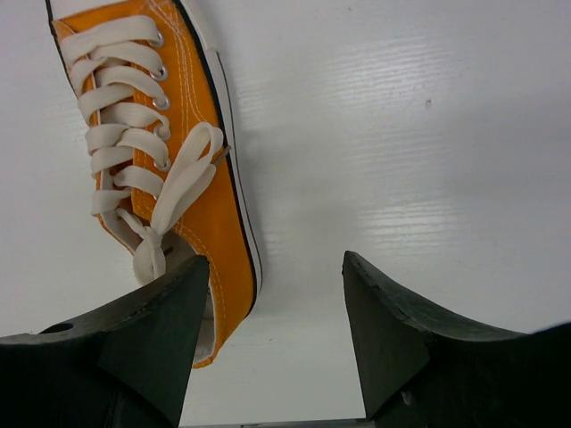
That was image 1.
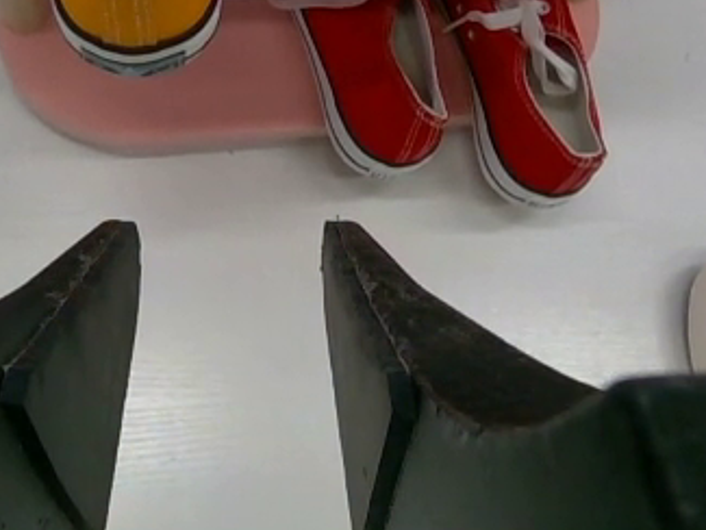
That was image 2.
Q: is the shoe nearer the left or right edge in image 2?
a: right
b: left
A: a
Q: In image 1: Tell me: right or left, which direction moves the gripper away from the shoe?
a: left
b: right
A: b
